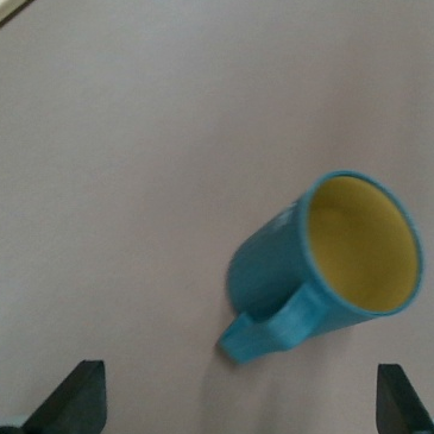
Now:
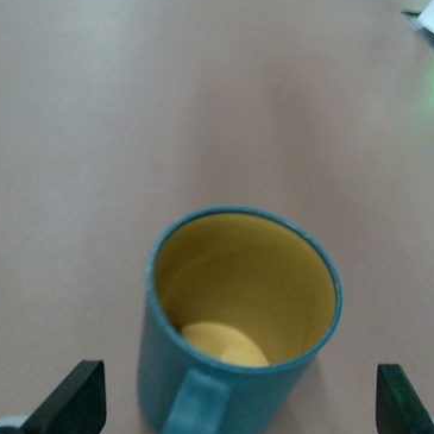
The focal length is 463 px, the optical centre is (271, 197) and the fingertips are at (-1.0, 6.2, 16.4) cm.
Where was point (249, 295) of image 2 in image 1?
[337, 243]
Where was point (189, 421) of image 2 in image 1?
[295, 320]
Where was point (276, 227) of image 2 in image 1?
[393, 208]
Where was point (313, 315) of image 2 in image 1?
[381, 286]
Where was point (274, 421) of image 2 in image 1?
[310, 342]
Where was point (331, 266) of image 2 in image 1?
[418, 259]
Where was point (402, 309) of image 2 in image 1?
[429, 305]
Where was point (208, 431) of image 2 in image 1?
[303, 332]
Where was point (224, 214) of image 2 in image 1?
[362, 180]
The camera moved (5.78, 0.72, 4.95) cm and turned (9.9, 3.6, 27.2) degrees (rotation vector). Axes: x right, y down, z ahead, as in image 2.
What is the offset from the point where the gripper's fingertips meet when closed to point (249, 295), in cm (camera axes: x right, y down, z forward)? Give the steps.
Match in image 1: (337, 243)
Lens distortion: small
With the camera's turn undone = (337, 243) rotated by (-9.9, -3.6, -27.2) degrees = (343, 293)
Shift in x = 343 - 249 = 94 px
Pixels from centre = 343 - 271 = 72 px
Depth = (focal length · move right - pixels from centre · move ahead) / shift = (463 · 5.78 - 72 · 4.95) / 94 = (2676.14 - 356.4) / 94 = 2319.74 / 94 = 24.7 cm
Right of the camera = (x - centre x) · depth / focal length = (249 - 271) · 24.7 / 463 = -1.2 cm
Down from the camera = (y - centre y) · depth / focal length = (295 - 197) · 24.7 / 463 = 5.2 cm
From the fingertips = (right, down, depth) - fingertips = (-1.2, 5.2, 24.7) - (-1.0, 6.2, 16.4) = (-0.2, -1.0, 8.3) cm
Would the fingertips close on that exact spot? no
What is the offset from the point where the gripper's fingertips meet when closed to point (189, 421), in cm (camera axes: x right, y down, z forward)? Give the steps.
Match in image 1: (295, 320)
Lens distortion: small
With the camera's turn undone = (295, 320) rotated by (-9.9, -3.6, -27.2) degrees = (343, 387)
Shift in x = 343 - 189 = 154 px
Pixels from centre = 343 - 271 = 72 px
Depth = (focal length · move right - pixels from centre · move ahead) / shift = (463 · 5.78 - 72 · 4.95) / 154 = (2676.14 - 356.4) / 154 = 2319.74 / 154 = 15.1 cm
Right of the camera = (x - centre x) · depth / focal length = (189 - 271) · 15.1 / 463 = -2.7 cm
Down from the camera = (y - centre y) · depth / focal length = (421 - 197) · 15.1 / 463 = 7.3 cm
From the fingertips = (right, down, depth) - fingertips = (-2.7, 7.3, 15.1) - (-1.0, 6.2, 16.4) = (-1.7, 1.1, -1.3) cm
Would the fingertips close on that exact spot? yes
